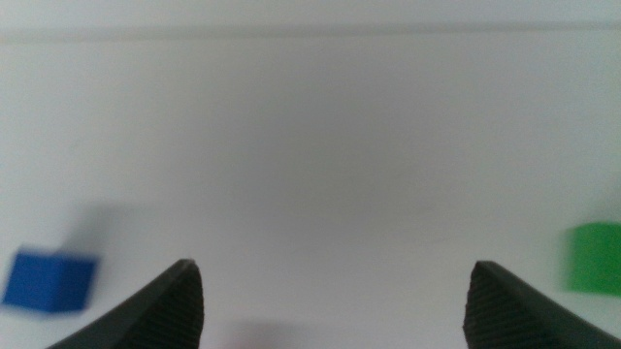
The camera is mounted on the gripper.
<question>Suppose the image is rotated so its right edge becomes the top edge. Would the blue cube at pixel x=50, y=279 be below or above the green cube at pixel x=596, y=237?</question>
<answer>Below</answer>
<question>Pulling the green cube at pixel x=596, y=237 toward the side edge of the photo it's farthest from: left or right?</question>
<answer>Left</answer>
